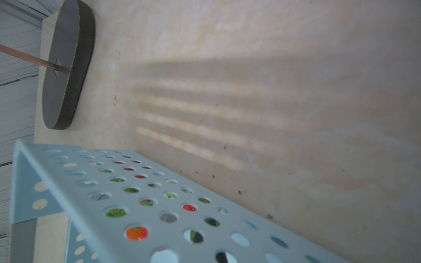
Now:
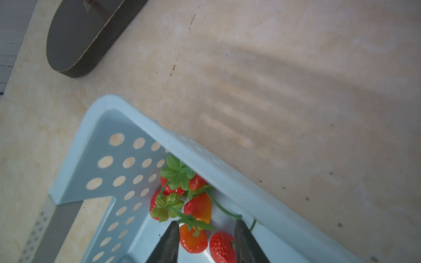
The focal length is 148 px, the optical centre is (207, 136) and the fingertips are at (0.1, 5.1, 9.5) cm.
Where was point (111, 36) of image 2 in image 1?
[75, 89]
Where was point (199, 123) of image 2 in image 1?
[136, 136]
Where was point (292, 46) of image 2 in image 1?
[180, 49]
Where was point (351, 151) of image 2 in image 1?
[234, 123]
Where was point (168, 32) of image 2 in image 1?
[107, 71]
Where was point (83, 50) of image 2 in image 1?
[59, 107]
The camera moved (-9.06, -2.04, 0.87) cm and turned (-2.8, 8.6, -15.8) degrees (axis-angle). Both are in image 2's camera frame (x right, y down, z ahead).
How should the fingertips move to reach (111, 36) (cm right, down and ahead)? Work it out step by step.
Match in image 1: (75, 89)
Lens distortion: small
With the camera's turn undone = (75, 89) rotated by (2.8, -8.6, 15.8) degrees = (48, 28)
Shift in x = 48 - 111 = -63 px
Pixels from centre = 48 - 207 = -159 px
Depth = (focal length * move right - pixels from centre * move ahead) / shift = (148 * (-9.06) - (-159) * 0.87) / (-63) = (-1340.88 - (-138.33)) / (-63) = -1202.55 / (-63) = 19.1 cm
Right of the camera: about -12.5 cm
Down from the camera: about -12.1 cm
Offset = (right, down, depth) - fingertips = (-12.5, -12.1, 19.1) - (0.1, 5.1, 9.5) = (-12.6, -17.2, 9.6) cm
Between the fingers? no
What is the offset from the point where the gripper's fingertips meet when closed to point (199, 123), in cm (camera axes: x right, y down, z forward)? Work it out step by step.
Match in image 1: (136, 136)
Lens distortion: small
With the camera's turn undone = (136, 136) rotated by (2.8, -8.6, 15.8) degrees = (110, 104)
Shift in x = 110 - 199 = -89 px
Pixels from centre = 110 - 207 = -97 px
Depth = (focal length * move right - pixels from centre * move ahead) / shift = (148 * (-9.06) - (-97) * 0.87) / (-89) = (-1340.88 - (-84.39)) / (-89) = -1256.49 / (-89) = 14.1 cm
Right of the camera = (x - centre x) * depth / focal length = (199 - 207) * 14.1 / 148 = -0.8 cm
Down from the camera = (y - centre y) * depth / focal length = (123 - 136) * 14.1 / 148 = -1.2 cm
Offset = (right, down, depth) - fingertips = (-0.8, -1.2, 14.1) - (0.1, 5.1, 9.5) = (-0.9, -6.3, 4.6) cm
Between the fingers? no
